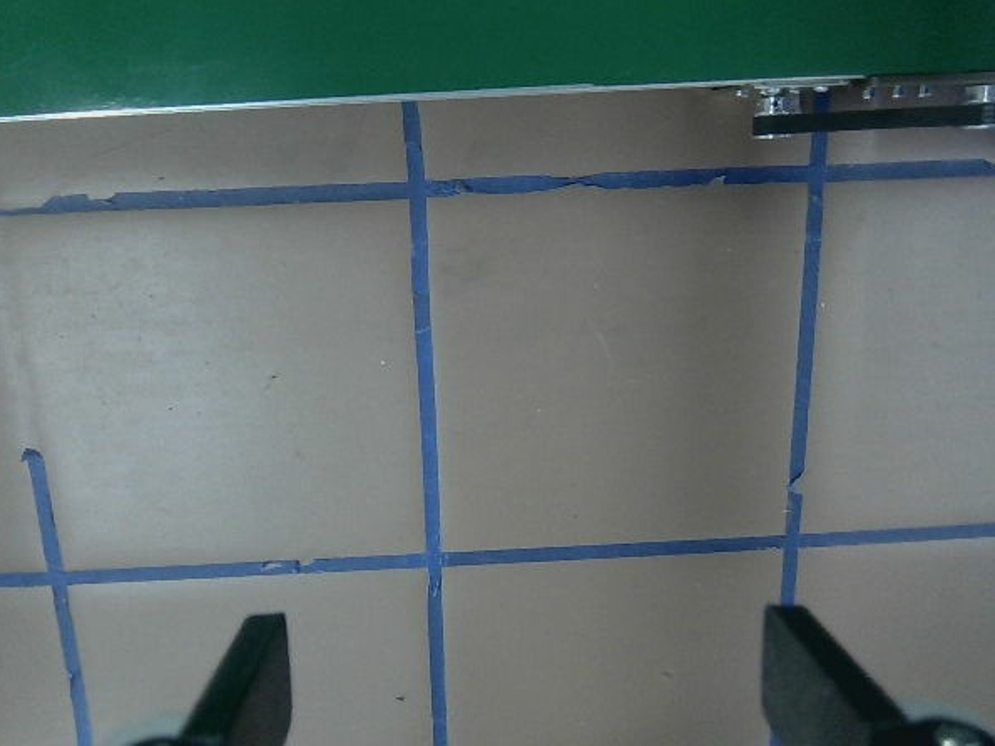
Relative to the gripper's current aim, how far over and up or down is the glossy green conveyor belt at column 42, row 27 (millimeters)? Use a full sentence.

The lateral and vertical move bringing the gripper in line with the glossy green conveyor belt at column 42, row 27 is 209mm to the left and 187mm up.

Let me know the depth of the glossy green conveyor belt at column 42, row 27. [millimeters] Use a full sentence.

The glossy green conveyor belt at column 42, row 27 lies at roughly 358mm from the camera.

